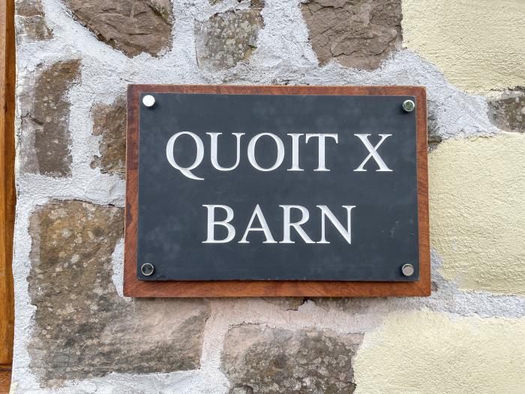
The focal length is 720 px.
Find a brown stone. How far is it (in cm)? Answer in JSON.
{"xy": [97, 304], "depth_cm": 79.7}
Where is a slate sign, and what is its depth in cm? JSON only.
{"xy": [277, 184], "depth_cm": 78.8}
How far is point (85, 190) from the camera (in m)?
0.801
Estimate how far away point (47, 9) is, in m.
0.801
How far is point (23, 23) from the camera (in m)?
0.799
